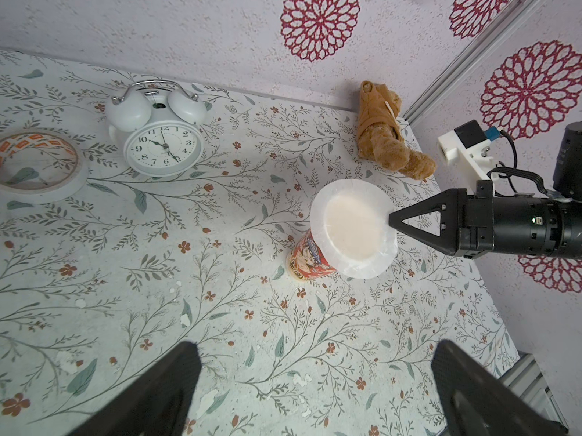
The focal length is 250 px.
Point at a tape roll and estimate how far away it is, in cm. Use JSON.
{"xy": [48, 191], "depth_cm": 30.1}
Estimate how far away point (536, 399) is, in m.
0.573
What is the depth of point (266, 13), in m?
0.472
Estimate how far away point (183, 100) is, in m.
0.318
